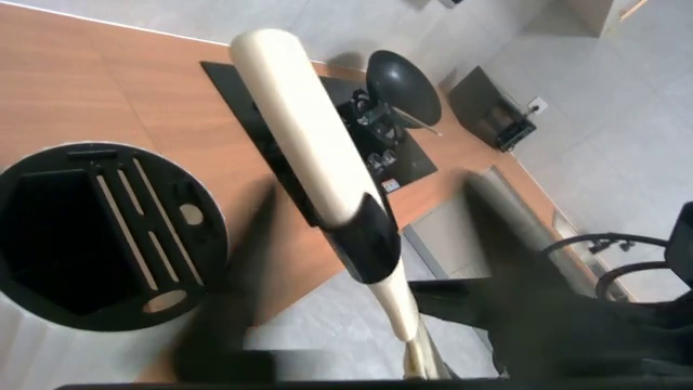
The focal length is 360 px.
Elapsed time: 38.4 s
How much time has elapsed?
38.4 s
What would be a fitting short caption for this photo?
Gripper camera view of a kitchen counter
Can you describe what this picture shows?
A pale rod-like object with a black band is in front of the camera between blurry dark gripper fingers, with a wooden kitchen counter, a black stove and a round black sink-like basin behind it.
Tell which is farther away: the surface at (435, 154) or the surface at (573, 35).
The surface at (573, 35)
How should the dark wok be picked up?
By its handle, keeping it level
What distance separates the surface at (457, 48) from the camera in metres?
1.39 m
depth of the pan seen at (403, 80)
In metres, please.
1.04 m
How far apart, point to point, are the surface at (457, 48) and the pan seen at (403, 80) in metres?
0.51 m
